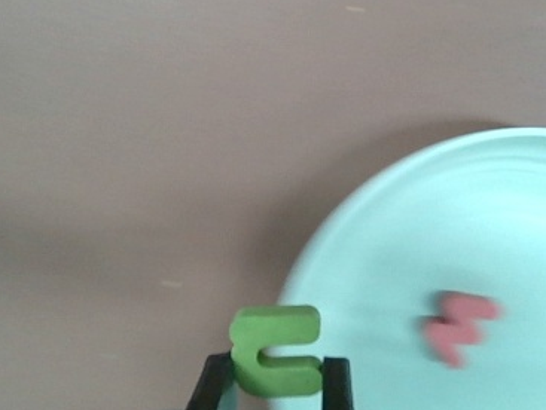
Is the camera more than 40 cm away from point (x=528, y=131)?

No.

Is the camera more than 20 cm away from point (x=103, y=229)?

Yes.

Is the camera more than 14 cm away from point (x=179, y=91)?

Yes.

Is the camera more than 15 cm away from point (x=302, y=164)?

Yes.

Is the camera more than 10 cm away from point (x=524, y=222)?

Yes.

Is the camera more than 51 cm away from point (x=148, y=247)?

No.

